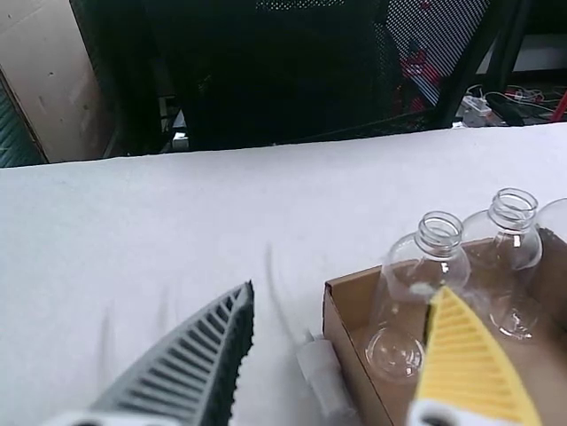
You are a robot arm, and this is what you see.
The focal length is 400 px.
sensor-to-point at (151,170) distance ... 45.0 cm
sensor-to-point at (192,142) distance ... 63.8 cm
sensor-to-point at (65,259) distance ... 35.7 cm
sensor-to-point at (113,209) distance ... 40.4 cm
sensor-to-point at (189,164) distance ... 45.7 cm
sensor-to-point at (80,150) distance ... 101.7 cm
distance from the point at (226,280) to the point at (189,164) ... 18.0 cm
